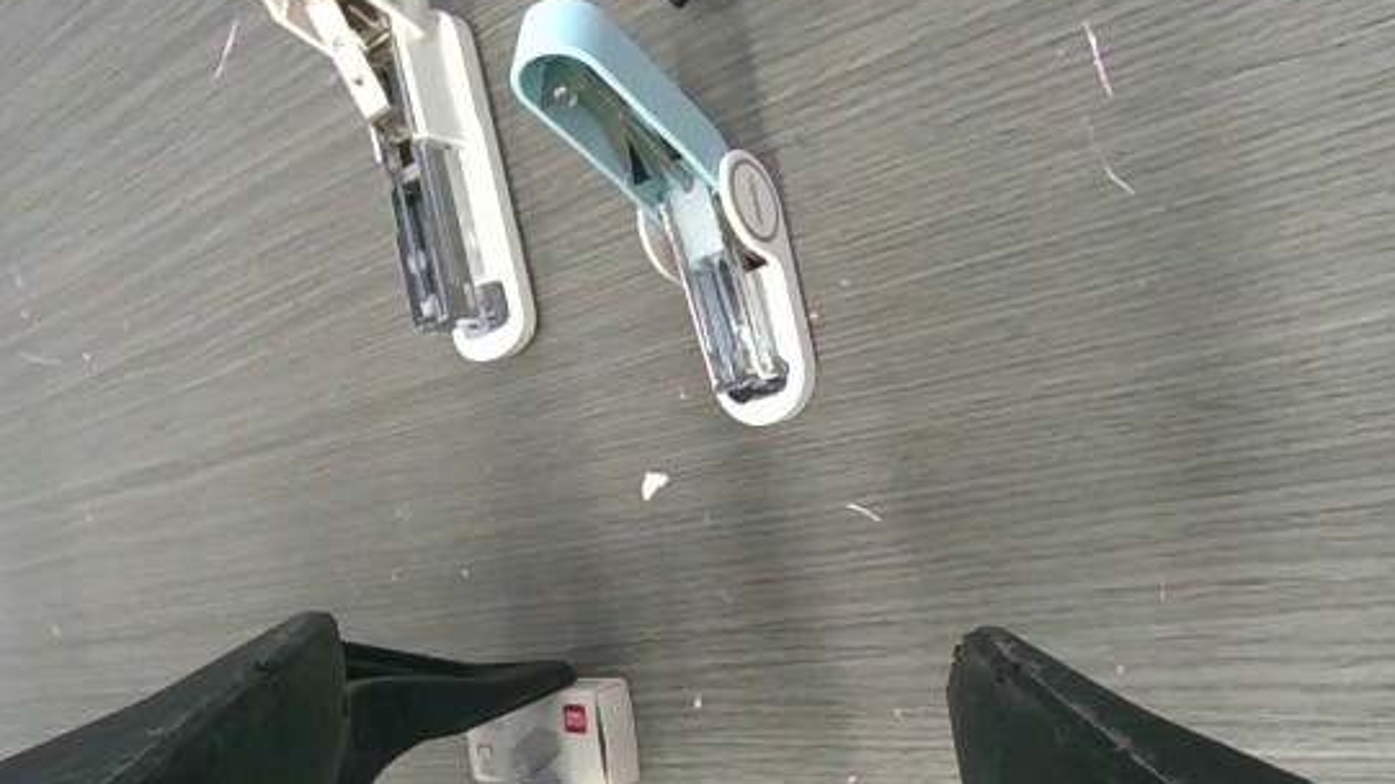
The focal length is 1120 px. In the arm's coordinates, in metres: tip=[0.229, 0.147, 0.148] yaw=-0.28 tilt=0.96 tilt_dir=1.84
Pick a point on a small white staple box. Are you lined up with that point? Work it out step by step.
Small white staple box: at (563, 744)
Going straight down, the gripper lands at: (1005, 544)
Offset right in the picture ≈ -0.125 m
Offset up in the picture ≈ -0.067 m
Picture right, in the arm's axes = (cos(yaw), sin(yaw)) = (cos(-0.28), sin(-0.28)) = (0.961, -0.276)
Picture up, in the arm's axes = (-sin(yaw), cos(yaw)) = (0.276, 0.961)
Move = offset right · picture right + offset up · picture up = -0.125 · (0.961, -0.276) + (-0.067) · (0.276, 0.961) = (-0.139, -0.030) m
New position = tip + move = (0.229, 0.147) + (-0.139, -0.030) = (0.090, 0.117) m
Distance to move = √((-0.139)² + (-0.030)²) = 0.142 m
Lined up (within 0.02 m)? 0.142 ≥ 0.02, so no
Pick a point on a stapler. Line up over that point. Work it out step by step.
Stapler: at (594, 86)
Going straight down, the gripper lands at: (1005, 544)
Offset right in the picture ≈ -0.073 m
Offset up in the picture ≈ 0.102 m
Picture right, in the arm's axes = (cos(yaw), sin(yaw)) = (cos(-0.28), sin(-0.28)) = (0.961, -0.276)
Picture up, in the arm's axes = (-sin(yaw), cos(yaw)) = (0.276, 0.961)
Move = offset right · picture right + offset up · picture up = -0.073 · (0.961, -0.276) + 0.102 · (0.276, 0.961) = (-0.042, 0.118) m
New position = tip + move = (0.229, 0.147) + (-0.042, 0.118) = (0.187, 0.265) m
Distance to move = √((-0.042)² + 0.118²) = 0.125 m
Lined up before the move (within 0.02 m)? 0.125 ≥ 0.02, so no
